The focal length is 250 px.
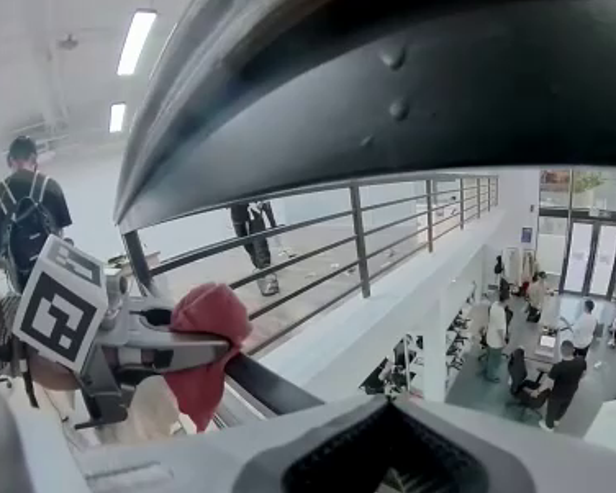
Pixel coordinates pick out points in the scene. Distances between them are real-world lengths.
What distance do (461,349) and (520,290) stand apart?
12.646ft

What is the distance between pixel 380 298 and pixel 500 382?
11.915 ft

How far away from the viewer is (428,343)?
2695 mm

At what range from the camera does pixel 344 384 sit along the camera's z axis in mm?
1327

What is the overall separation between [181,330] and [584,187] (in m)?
8.180

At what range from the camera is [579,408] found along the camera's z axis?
1.794 meters

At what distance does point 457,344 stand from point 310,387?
3499mm

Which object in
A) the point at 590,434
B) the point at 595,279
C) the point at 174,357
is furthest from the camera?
the point at 595,279

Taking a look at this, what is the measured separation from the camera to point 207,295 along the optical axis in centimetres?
25.3

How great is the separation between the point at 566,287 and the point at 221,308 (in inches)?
341.09

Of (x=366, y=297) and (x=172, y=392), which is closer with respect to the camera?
(x=172, y=392)

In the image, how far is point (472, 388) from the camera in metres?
3.140

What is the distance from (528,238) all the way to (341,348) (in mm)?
7033

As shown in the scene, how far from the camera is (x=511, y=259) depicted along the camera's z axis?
529.8 cm

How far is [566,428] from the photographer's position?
168.0 cm

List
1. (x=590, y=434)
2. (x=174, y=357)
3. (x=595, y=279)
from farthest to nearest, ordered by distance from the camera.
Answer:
1. (x=595, y=279)
2. (x=590, y=434)
3. (x=174, y=357)

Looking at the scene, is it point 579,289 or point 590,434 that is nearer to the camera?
point 590,434

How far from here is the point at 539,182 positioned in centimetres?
462.0

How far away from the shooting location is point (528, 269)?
16.371 ft

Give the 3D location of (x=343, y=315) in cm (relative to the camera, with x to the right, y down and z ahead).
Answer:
(22.3, 46.1, 161.5)

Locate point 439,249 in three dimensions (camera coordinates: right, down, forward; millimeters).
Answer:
(1510, 11, 2585)

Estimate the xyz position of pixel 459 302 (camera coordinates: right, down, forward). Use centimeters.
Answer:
(244.1, 89.5, 343.2)
